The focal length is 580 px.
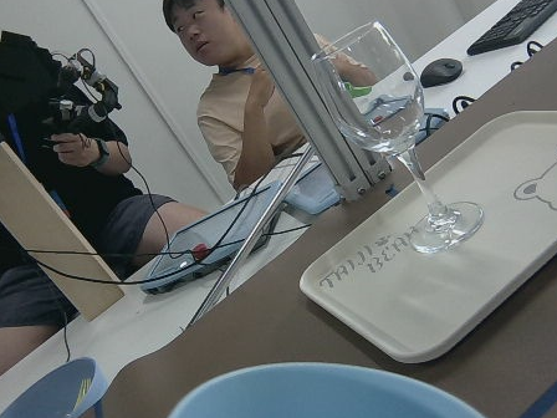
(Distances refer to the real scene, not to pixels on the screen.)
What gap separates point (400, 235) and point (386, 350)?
17.2 cm

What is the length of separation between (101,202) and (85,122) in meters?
0.28

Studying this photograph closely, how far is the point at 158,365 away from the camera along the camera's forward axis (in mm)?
626

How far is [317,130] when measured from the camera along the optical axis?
2.178 ft

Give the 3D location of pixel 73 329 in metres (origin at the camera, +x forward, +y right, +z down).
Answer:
(1.232, -0.435, 0.256)

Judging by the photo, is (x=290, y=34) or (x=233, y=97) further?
(x=233, y=97)

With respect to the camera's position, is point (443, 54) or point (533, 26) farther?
point (443, 54)

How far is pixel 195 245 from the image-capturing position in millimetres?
1118

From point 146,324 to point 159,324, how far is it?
0.158 feet

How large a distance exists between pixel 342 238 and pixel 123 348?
537 mm

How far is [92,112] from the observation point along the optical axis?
4.142ft

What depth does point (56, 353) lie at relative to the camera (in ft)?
3.82

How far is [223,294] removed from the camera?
909mm

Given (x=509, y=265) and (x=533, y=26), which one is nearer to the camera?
(x=509, y=265)

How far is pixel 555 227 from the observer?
44.3 cm

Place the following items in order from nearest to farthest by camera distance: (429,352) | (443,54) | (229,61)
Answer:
1. (429,352)
2. (443,54)
3. (229,61)

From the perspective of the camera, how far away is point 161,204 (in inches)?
58.06

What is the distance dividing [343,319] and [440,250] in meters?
0.11

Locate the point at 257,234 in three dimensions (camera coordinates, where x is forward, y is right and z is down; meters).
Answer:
(0.972, -0.035, 0.043)

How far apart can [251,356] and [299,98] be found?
0.949ft

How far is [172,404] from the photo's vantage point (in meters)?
0.54

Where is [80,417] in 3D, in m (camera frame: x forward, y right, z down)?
(0.629, -0.216, 0.227)

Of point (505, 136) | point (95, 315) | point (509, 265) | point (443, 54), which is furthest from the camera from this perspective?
point (443, 54)
